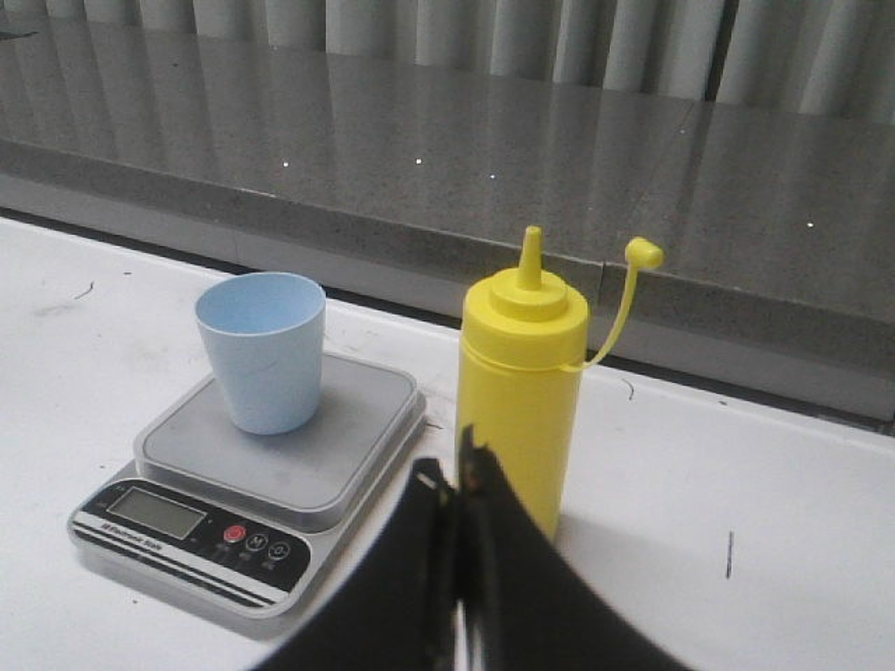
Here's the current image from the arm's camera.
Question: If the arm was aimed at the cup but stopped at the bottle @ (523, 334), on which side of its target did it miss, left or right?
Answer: Right

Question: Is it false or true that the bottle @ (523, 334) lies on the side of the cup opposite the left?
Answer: True

